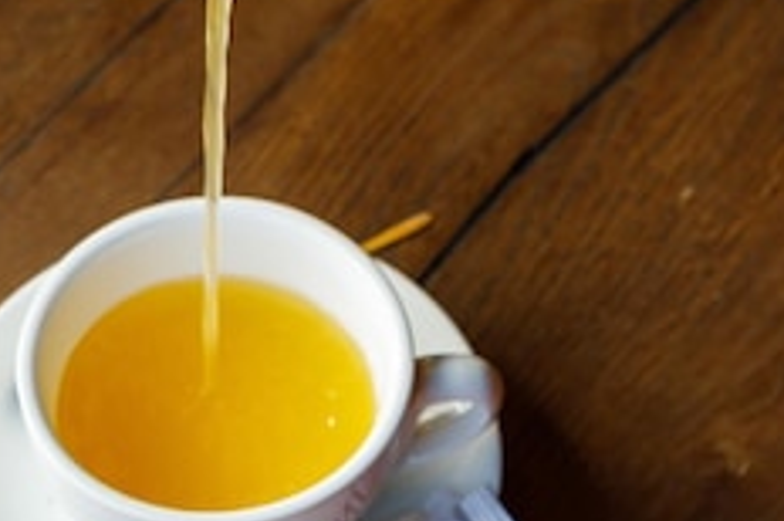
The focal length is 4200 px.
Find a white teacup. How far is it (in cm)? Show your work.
Location: (299, 268)
Edge pixels: (18, 353), (491, 417)
Size in pixels = sqrt((491 - 18)^2 + (417 - 353)^2) = 477 px
Real size: about 11.7 cm
Depth = focal length * real size / size in pixels = 4200 * 11.7 / 477 = 103.0 cm
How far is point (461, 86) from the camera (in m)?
1.149
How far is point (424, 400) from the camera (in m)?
1.024
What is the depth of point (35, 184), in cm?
112.0
